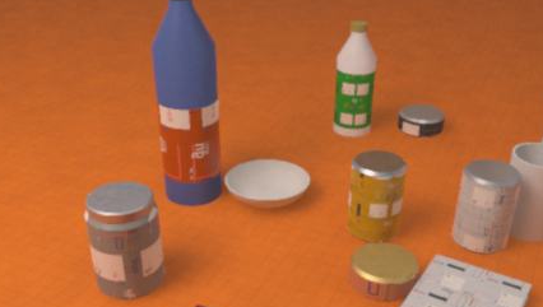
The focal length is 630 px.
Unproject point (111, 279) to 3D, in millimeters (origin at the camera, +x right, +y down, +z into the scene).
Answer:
(-189, 149, 732)

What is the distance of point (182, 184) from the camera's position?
93.3 centimetres

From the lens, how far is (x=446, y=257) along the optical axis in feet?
2.612

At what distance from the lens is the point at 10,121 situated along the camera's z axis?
1.230 metres

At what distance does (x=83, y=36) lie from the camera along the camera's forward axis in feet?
5.733

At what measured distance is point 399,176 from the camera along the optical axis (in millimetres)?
819

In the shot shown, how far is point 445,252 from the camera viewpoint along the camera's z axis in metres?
0.841

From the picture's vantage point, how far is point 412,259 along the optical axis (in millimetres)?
768

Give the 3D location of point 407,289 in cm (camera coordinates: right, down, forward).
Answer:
(16.3, 16.4, 74.4)

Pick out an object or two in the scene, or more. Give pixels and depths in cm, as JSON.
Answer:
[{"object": "can", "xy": [376, 195], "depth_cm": 82.4}, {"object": "mug", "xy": [539, 189], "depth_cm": 83.1}, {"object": "bottle", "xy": [354, 83], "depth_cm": 113.0}]

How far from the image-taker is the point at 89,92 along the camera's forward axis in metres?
1.372
